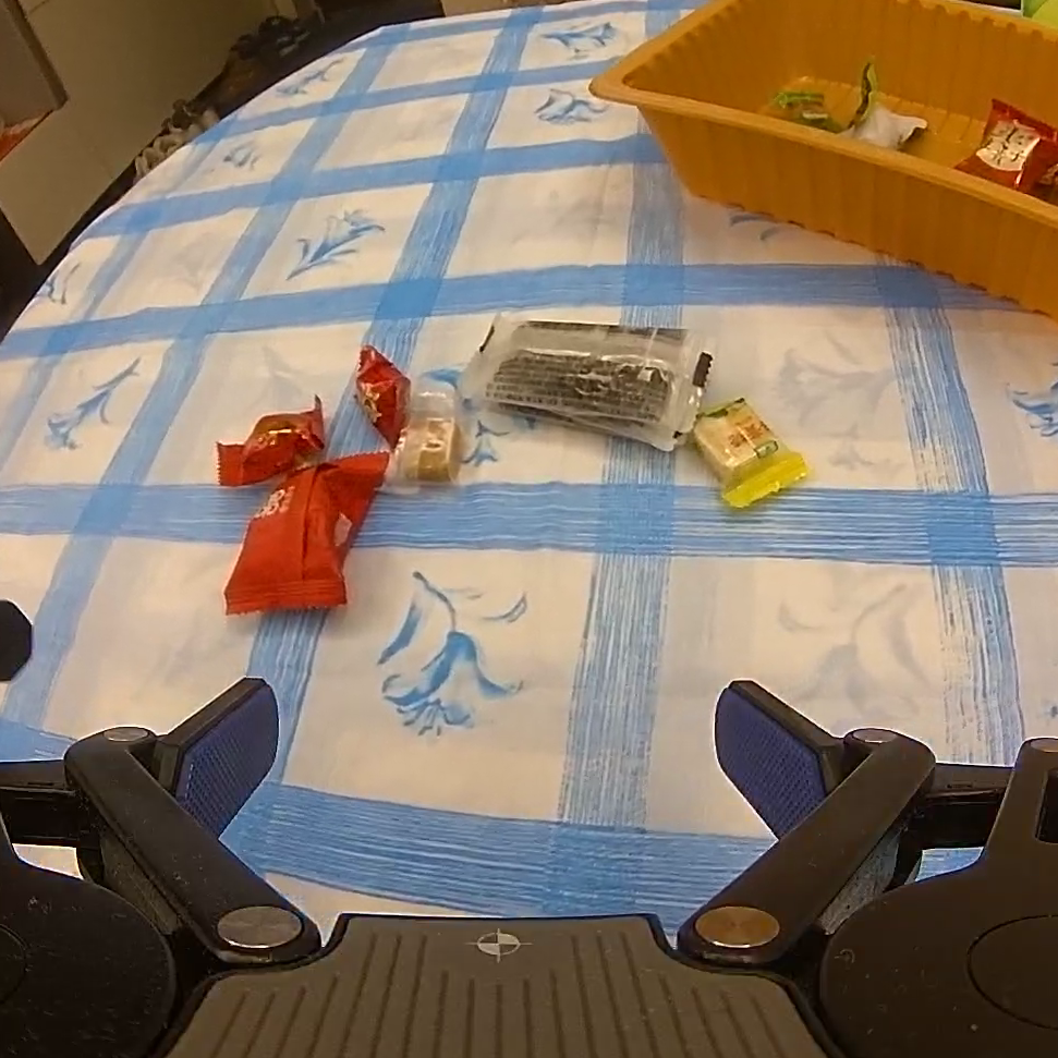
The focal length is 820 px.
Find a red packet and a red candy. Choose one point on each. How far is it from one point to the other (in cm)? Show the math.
Red packet: pixel (283, 438), depth: about 30.5 cm
Red candy: pixel (380, 385), depth: about 30.8 cm
Offset across the image: about 4.3 cm
Depth offset = 30.8 - 30.5 = 0.3 cm
Total distance = sqrt(offset across the image^2 + depth offset^2) = sqrt(4.3^2 + 0.3^2) = 4.3 cm
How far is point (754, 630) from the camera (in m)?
0.24
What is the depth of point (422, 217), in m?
0.41
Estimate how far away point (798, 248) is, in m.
0.33
